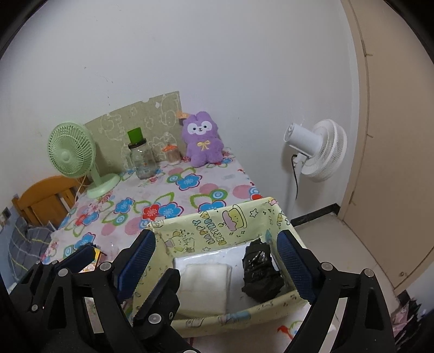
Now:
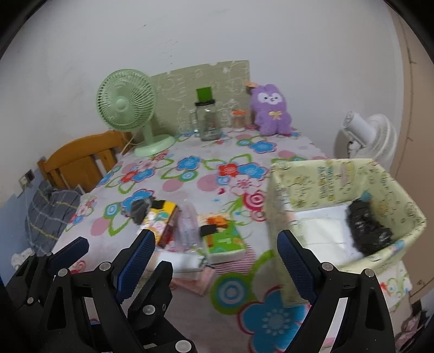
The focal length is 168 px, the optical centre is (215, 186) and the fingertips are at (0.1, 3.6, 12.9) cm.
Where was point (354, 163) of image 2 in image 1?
[241, 208]
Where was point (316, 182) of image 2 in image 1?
[197, 232]
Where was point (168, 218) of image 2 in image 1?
[96, 262]
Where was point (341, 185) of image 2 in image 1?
[231, 230]
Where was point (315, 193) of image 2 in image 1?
[200, 241]
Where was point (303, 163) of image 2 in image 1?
[175, 220]
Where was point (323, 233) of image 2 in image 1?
[201, 280]
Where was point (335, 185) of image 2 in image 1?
[221, 232]
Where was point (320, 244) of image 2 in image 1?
[194, 291]
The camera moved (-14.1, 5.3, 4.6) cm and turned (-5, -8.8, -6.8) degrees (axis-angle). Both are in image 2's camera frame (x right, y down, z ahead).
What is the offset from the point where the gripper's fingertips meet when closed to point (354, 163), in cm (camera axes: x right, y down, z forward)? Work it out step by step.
In image 1: (241, 208)
Lens distortion: too large to triangulate
Estimated depth ≈ 18.7 cm
Right of the camera ≈ 21.1 cm
Down from the camera ≈ -3.4 cm
From the fingertips = (right, down, depth) − fingertips = (21.1, -3.4, 18.7) − (0.1, 3.6, 12.9) = (21.0, -7.0, 5.8) cm
Between the fingers? no
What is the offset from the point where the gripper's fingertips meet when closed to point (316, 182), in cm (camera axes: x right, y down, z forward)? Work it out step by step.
In image 1: (197, 232)
Lens distortion: too large to triangulate
Estimated depth ≈ 20.6 cm
Right of the camera ≈ 14.4 cm
Down from the camera ≈ -0.5 cm
From the fingertips = (right, down, depth) − fingertips = (14.4, -0.5, 20.6) − (0.1, 3.6, 12.9) = (14.3, -4.1, 7.7) cm
Between the fingers? no
